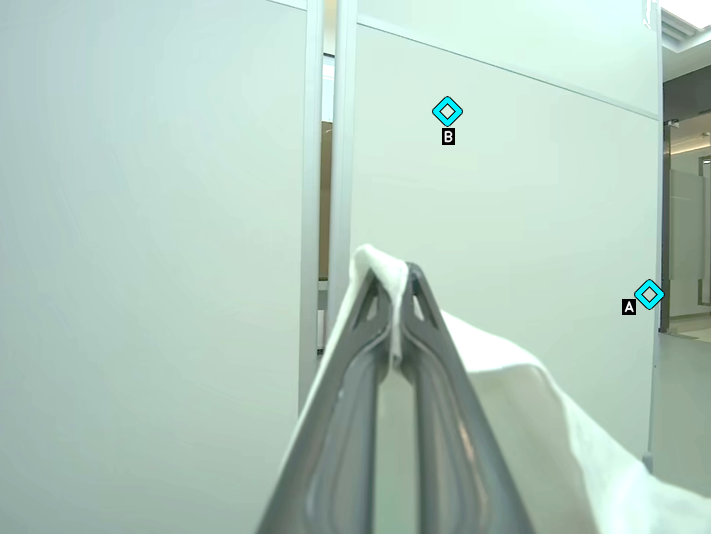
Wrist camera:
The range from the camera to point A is 99 centimetres.
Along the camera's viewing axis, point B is 74 centimetres out.
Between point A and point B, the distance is 83 centimetres.
